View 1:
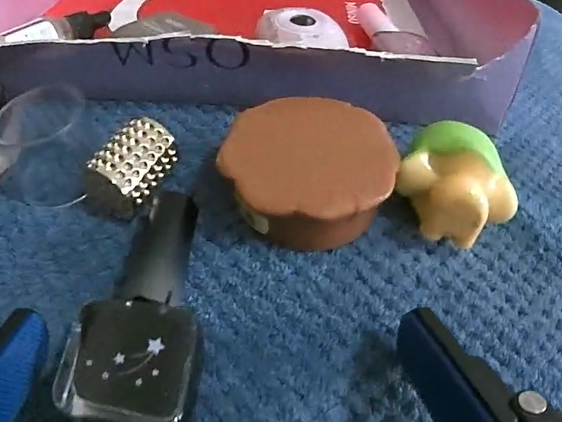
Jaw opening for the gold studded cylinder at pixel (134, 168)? 2.4 cm
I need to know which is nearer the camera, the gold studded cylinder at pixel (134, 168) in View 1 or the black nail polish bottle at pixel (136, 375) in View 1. the black nail polish bottle
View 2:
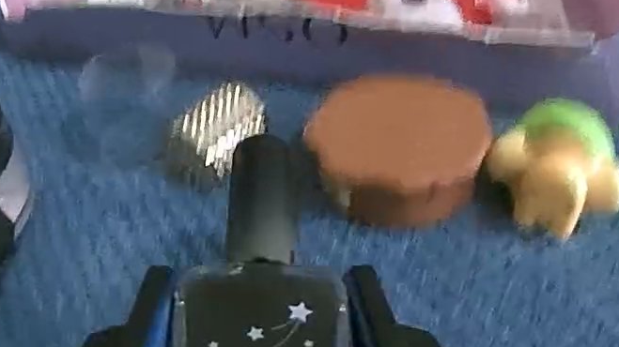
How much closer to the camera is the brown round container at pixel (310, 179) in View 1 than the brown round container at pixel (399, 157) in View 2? 4.1 cm
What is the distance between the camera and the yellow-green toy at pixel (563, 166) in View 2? 15.5 cm
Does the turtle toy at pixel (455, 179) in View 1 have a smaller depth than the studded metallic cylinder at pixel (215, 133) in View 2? yes
